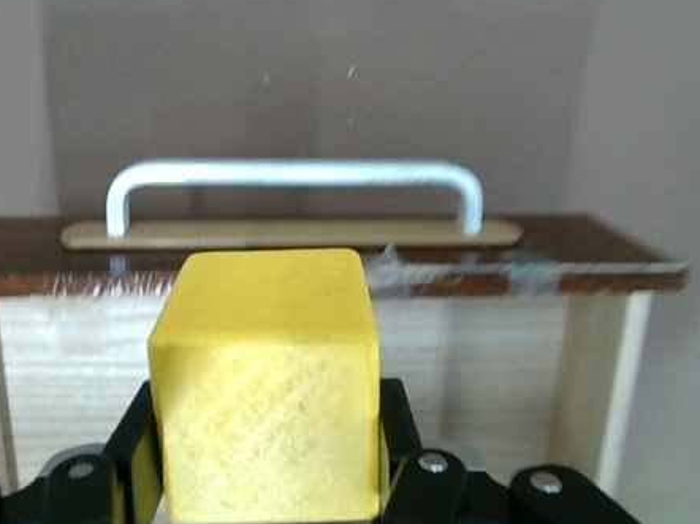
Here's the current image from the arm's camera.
- measured depth of the drawer (centimetres): 27
- measured depth of the yellow block (centimetres): 13
- the yellow block width (real) (centimetres): 5
